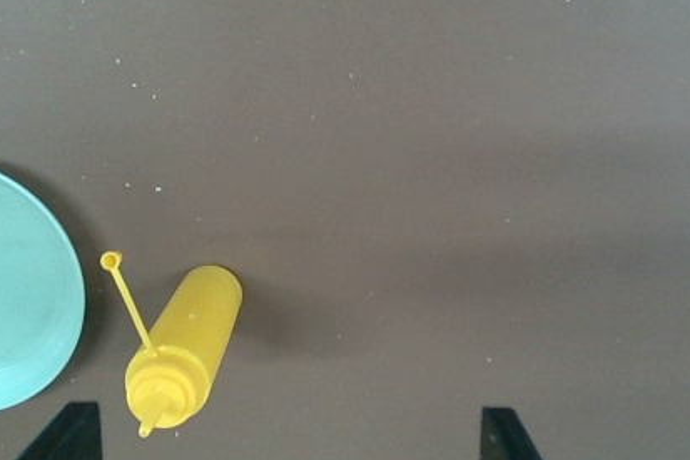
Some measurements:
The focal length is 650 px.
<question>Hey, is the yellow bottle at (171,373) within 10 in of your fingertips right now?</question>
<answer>Yes</answer>
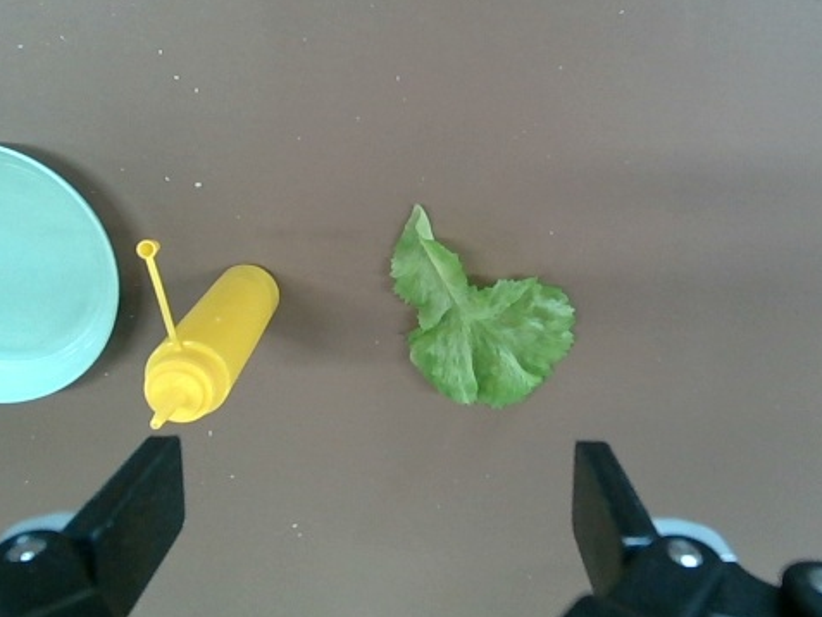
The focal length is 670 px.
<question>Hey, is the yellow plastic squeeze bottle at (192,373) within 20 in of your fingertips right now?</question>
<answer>Yes</answer>
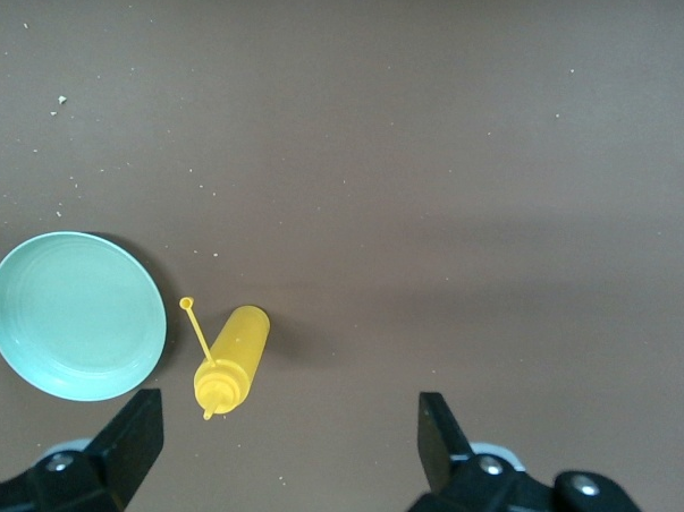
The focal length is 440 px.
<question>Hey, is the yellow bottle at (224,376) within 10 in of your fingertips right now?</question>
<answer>Yes</answer>
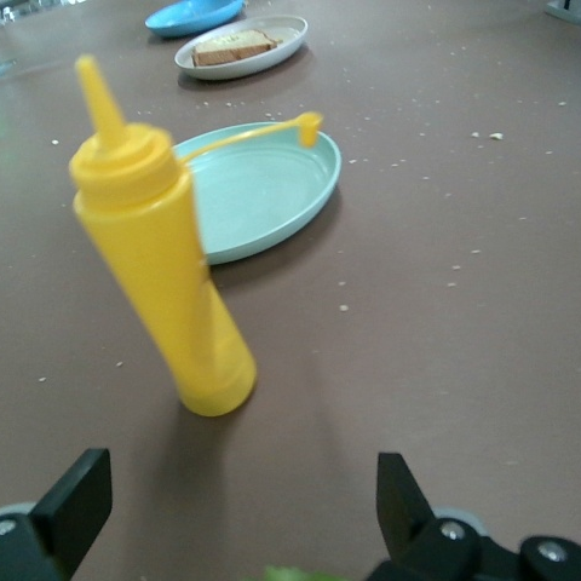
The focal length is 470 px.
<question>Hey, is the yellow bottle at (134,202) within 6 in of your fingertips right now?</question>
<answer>Yes</answer>
